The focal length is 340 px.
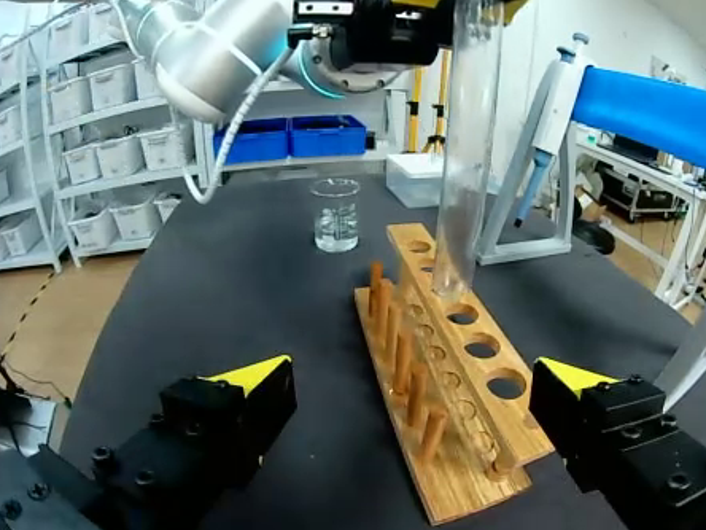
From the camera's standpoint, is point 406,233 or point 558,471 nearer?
point 558,471

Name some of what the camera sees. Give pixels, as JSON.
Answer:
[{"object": "tube", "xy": [471, 96]}, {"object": "glass beaker", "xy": [333, 214]}, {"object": "rack", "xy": [449, 400]}]

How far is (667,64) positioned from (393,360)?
189.30 inches

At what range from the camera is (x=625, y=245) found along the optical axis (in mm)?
1975

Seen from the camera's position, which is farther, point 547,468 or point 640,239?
point 640,239

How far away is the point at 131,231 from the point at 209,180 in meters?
0.68

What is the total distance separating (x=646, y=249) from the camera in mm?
1519

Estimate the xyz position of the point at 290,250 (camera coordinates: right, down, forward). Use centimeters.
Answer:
(-8.6, -1.9, 45.3)

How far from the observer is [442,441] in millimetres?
198

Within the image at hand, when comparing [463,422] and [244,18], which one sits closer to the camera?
[463,422]

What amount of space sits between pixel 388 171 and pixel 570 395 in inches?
23.70

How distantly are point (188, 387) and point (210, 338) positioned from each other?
0.848 feet

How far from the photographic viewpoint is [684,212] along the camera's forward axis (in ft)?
7.91

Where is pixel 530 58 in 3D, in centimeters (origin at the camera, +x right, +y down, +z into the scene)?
(141.3, -174.1, 212.5)

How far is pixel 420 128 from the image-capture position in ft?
7.38

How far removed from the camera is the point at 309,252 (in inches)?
17.66

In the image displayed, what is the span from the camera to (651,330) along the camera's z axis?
26.8 centimetres

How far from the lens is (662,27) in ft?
6.28
